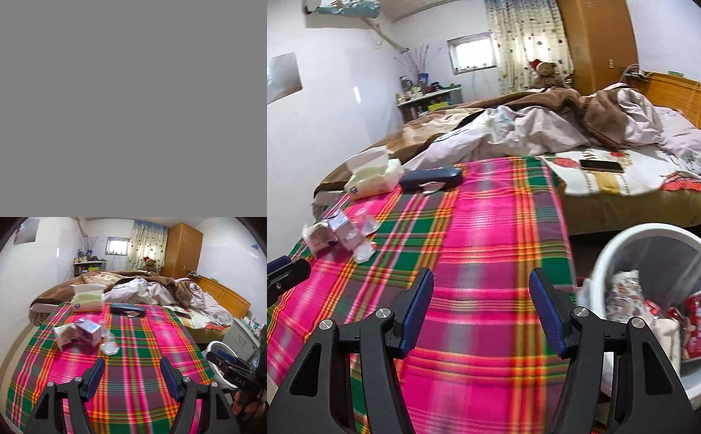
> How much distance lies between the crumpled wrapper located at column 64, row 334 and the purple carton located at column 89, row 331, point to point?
approx. 6.9 centimeters
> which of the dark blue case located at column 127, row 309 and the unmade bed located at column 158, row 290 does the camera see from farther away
the unmade bed
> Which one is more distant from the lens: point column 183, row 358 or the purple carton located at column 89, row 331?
point column 183, row 358
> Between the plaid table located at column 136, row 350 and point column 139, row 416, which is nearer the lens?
point column 139, row 416
